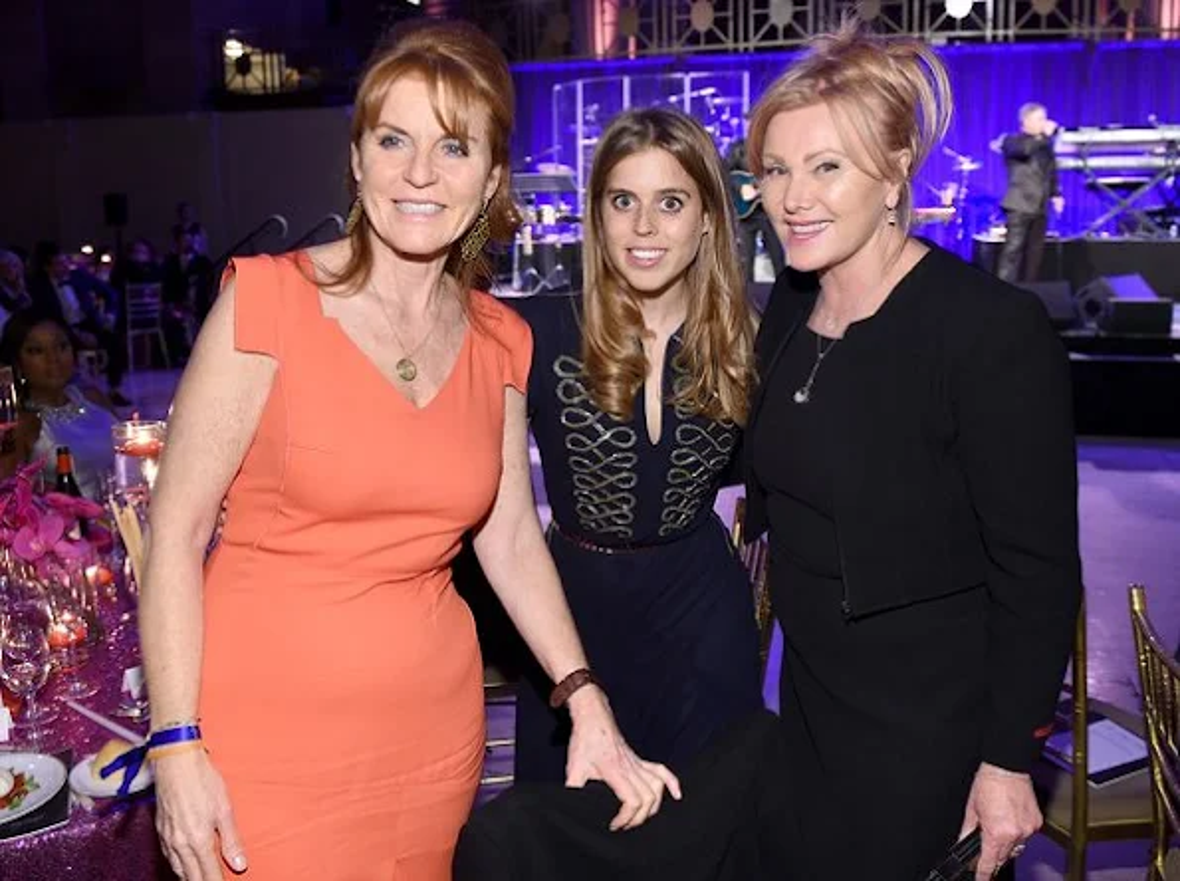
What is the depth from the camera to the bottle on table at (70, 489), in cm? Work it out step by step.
Edges: (57, 448), (79, 537)
Real size across the view ≈ 20.8 cm
Size in the image = √((79 - 57)² + (537 - 448)²) = 92 px
Focal length ≈ 1280 px
Distance = focal length × real size / size in the image = 1280 × 20.8 / 92 = 289.4 cm
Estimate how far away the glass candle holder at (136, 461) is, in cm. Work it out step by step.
Edges: (139, 419), (139, 493)
Real size across the view ≈ 14.5 cm
Size in the image = 493 - 419 = 74 px
Distance = focal length × real size / size in the image = 1280 × 14.5 / 74 = 250.8 cm
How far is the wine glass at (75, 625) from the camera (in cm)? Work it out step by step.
Edges: (71, 567), (77, 699)
Real size across the view ≈ 22.3 cm
Size in the image = √((77 - 71)² + (699 - 567)²) = 132 px
Distance = focal length × real size / size in the image = 1280 × 22.3 / 132 = 216.2 cm
